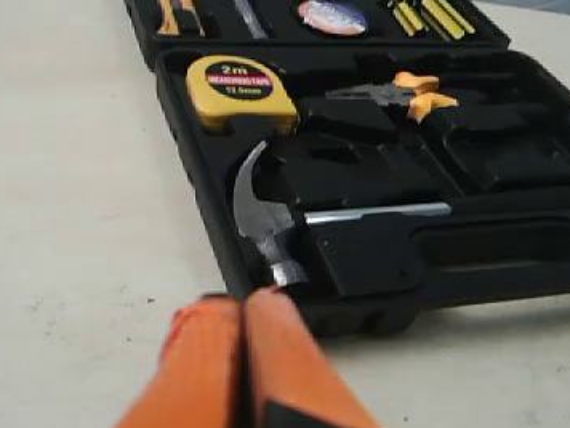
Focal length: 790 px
Operator: how far to the case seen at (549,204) from the fingertips
[1] 323 millimetres
[2] 159 millimetres
Robot: 1
